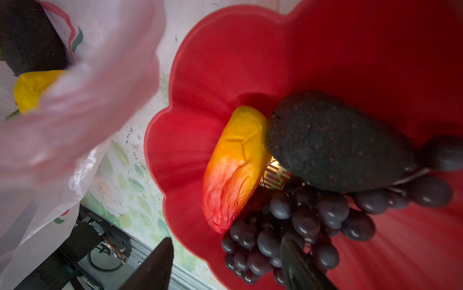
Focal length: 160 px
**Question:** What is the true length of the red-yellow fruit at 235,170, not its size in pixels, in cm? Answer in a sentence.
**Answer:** The maximum extent of the red-yellow fruit at 235,170 is roughly 11.4 cm.

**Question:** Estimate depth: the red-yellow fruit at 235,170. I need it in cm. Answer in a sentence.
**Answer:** The distance between the lens and the red-yellow fruit at 235,170 is 12.7 cm.

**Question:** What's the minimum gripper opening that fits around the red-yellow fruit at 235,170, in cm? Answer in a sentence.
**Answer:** The real-world width of the red-yellow fruit at 235,170 is close to 4.4 cm.

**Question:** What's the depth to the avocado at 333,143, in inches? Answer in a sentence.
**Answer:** Looking through the camera, the avocado at 333,143 is about 3.3 in away.

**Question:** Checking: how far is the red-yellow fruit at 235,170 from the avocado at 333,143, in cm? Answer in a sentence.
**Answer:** The vector from the red-yellow fruit at 235,170 to the avocado at 333,143 has a length of 6.7 cm.

